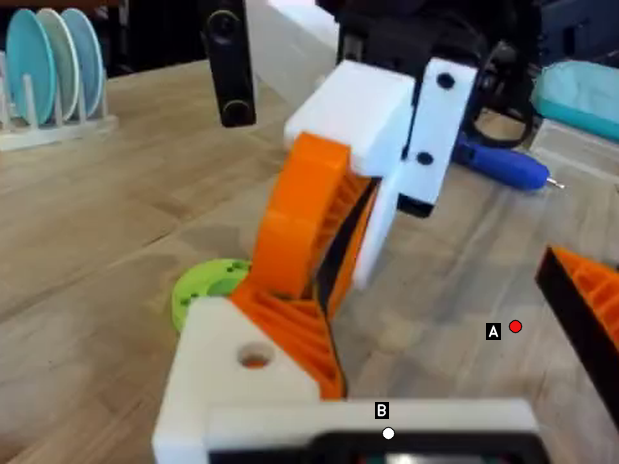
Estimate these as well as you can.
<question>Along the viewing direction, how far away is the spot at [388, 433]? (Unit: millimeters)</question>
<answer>83 mm</answer>
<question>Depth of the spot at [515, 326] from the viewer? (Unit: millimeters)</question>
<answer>424 mm</answer>
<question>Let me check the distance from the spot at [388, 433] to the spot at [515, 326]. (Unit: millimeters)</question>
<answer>386 mm</answer>
